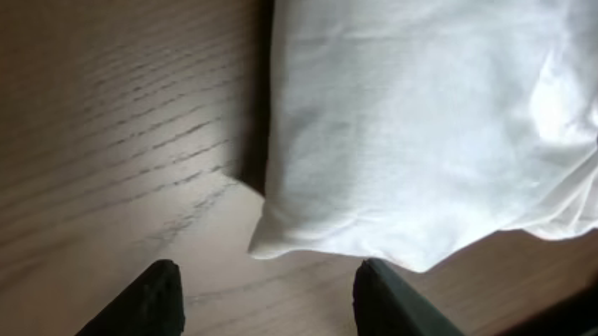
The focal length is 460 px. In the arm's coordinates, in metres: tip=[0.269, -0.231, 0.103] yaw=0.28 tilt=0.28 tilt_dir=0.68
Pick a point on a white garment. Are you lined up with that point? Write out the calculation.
White garment: pixel (480, 17)
Where the gripper would land: (199, 111)
Gap right in the picture ≈ 0.110 m
Gap up in the picture ≈ 0.041 m
Picture right, in the arm's axes = (cos(yaw), sin(yaw)) = (cos(0.28), sin(0.28)) = (0.961, 0.276)
Picture up, in the arm's axes = (-sin(yaw), cos(yaw)) = (-0.276, 0.961)
Move = gap right * picture right + gap up * picture up = 0.110 * (0.961, 0.276) + 0.041 * (-0.276, 0.961) = (0.094, 0.070) m
Goal = tip + move = (0.269, -0.231) + (0.094, 0.070) = (0.363, -0.161) m
Distance to move = sqrt(0.094^2 + 0.070^2) = 0.117 m
Lined up (within 0.02 m)? 0.117 >= 0.02, so no
